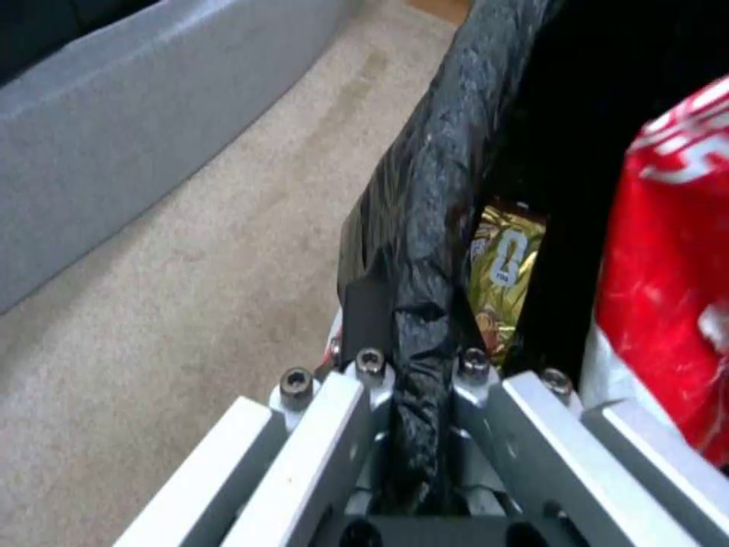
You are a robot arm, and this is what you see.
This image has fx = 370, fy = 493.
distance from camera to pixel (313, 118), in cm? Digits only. 67.7
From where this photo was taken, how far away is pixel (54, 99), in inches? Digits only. 15.0
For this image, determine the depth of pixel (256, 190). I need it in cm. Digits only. 58.1
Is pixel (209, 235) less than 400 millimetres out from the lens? no
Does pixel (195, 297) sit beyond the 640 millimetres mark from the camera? no
